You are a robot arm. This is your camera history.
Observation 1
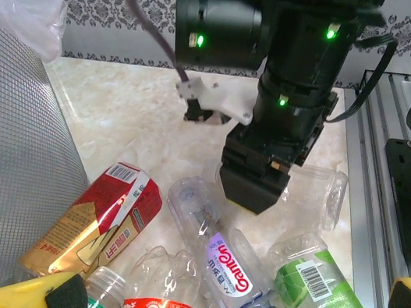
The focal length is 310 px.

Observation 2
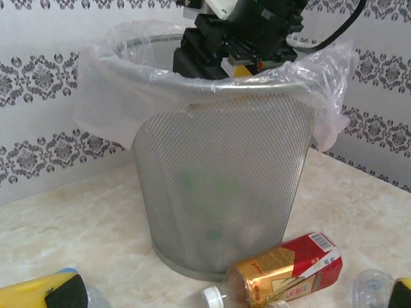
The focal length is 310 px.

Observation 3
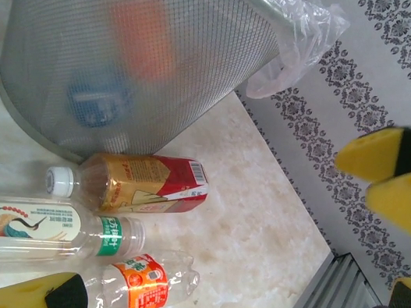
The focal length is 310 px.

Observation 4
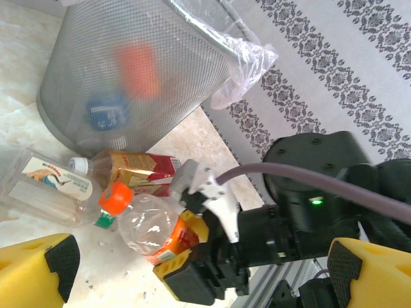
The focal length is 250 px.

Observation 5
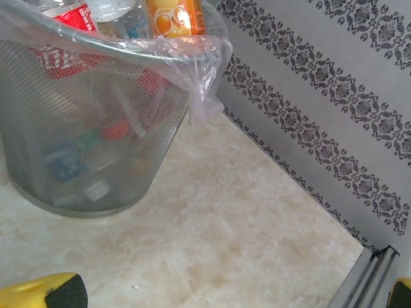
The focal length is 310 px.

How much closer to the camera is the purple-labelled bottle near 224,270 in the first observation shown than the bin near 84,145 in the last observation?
6.3 centimeters
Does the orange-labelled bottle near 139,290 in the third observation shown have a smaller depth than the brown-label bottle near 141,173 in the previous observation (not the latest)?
Yes
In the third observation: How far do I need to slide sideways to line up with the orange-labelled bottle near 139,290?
9.1 centimeters to the left
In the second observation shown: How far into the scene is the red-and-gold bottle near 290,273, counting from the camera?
Around 36.7 centimeters
